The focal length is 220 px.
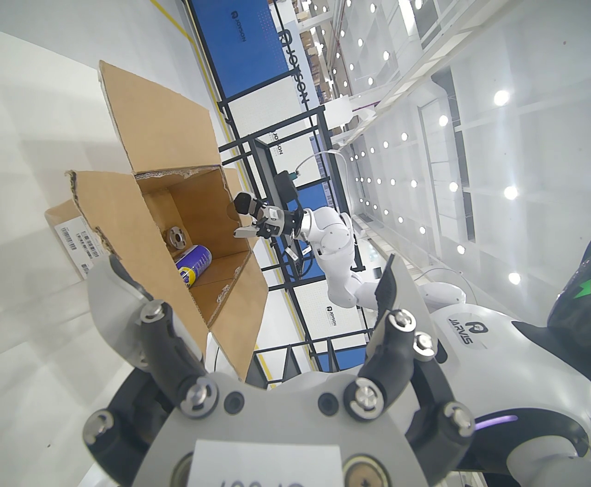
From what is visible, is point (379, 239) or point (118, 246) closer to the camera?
point (118, 246)

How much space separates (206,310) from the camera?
371mm

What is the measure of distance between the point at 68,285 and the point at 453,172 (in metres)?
5.611

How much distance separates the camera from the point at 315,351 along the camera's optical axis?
3.653 meters

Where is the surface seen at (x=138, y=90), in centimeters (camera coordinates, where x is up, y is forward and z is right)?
(20.2, 26.9, -18.5)

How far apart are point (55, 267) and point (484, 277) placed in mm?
5950

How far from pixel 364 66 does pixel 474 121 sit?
8.635ft

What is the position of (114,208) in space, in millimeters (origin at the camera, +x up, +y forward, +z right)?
(34, 189, -148)

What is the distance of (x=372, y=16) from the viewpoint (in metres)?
3.889

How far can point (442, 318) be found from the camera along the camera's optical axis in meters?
0.441

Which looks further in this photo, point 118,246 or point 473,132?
point 473,132

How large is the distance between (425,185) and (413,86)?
2.040 m

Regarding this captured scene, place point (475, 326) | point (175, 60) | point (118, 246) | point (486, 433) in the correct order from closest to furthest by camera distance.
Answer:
point (118, 246), point (486, 433), point (475, 326), point (175, 60)

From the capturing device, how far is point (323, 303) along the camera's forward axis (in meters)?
3.558

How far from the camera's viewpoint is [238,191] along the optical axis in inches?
24.62

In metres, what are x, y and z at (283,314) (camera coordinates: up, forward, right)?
(-1.001, 3.311, 0.019)

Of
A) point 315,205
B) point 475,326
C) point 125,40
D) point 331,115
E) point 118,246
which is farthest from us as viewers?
point 331,115

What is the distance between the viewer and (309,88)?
9.821 ft

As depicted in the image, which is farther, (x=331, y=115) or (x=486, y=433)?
(x=331, y=115)

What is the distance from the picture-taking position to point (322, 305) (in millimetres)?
3570

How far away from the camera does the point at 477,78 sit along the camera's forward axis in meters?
3.388

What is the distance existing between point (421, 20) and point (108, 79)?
5376 mm

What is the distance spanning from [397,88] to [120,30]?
15.292 ft
